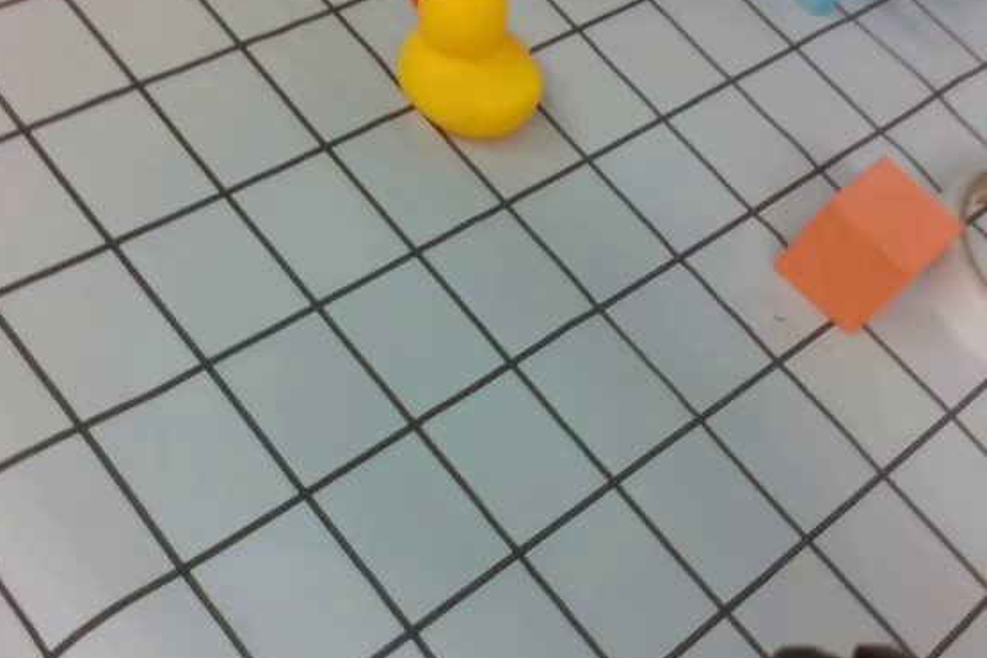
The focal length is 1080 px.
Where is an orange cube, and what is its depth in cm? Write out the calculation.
Pixel: (886, 239)
Edge pixels: (828, 204), (906, 282)
Size in the image = √((906 - 828)² + (282 - 204)²) = 110 px
Actual size ≈ 3.5 cm
Distance from the camera = focal length × actual size / size in the image = 1080 × 3.5 / 110 = 34.4 cm
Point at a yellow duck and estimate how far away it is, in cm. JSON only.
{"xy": [466, 61], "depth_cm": 35.5}
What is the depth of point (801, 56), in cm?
43.4
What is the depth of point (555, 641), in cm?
29.7
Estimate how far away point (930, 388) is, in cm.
37.4
